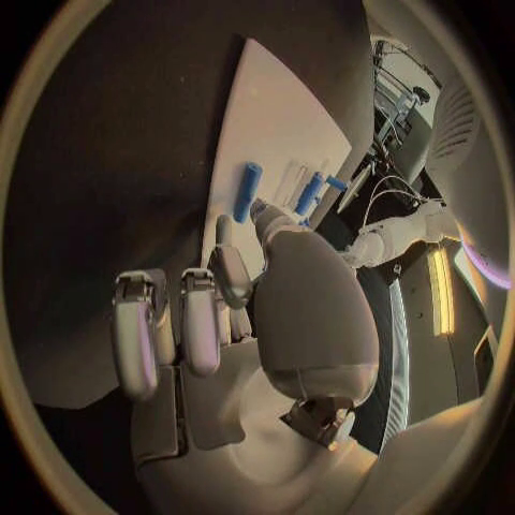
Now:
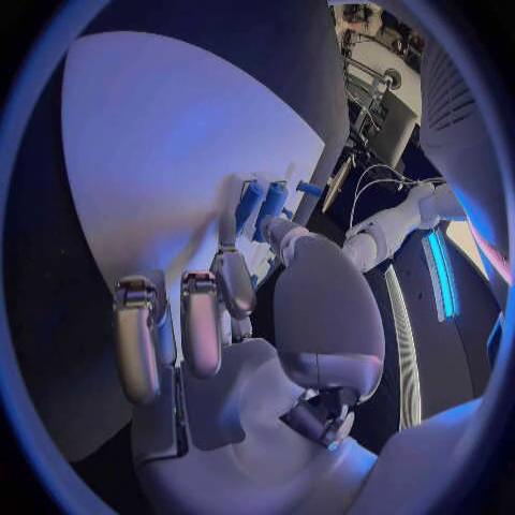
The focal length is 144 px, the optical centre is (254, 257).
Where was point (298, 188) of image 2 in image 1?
[327, 180]
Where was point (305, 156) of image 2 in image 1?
[336, 155]
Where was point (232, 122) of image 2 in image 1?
[304, 124]
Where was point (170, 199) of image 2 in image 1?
[264, 160]
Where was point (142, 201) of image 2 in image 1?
[252, 154]
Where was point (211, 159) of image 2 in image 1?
[289, 144]
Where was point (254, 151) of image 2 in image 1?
[309, 146]
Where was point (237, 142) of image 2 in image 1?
[303, 137]
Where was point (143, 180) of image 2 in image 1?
[257, 142]
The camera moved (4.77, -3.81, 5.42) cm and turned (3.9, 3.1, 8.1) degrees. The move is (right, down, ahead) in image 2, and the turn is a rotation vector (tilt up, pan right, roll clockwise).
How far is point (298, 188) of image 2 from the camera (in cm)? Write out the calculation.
Same point in image 1: (327, 180)
Lens distortion: too large to triangulate
Depth ≈ 24.0 cm
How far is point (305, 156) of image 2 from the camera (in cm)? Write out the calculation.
Same point in image 1: (336, 155)
Lens distortion: too large to triangulate
Depth ≈ 21.1 cm
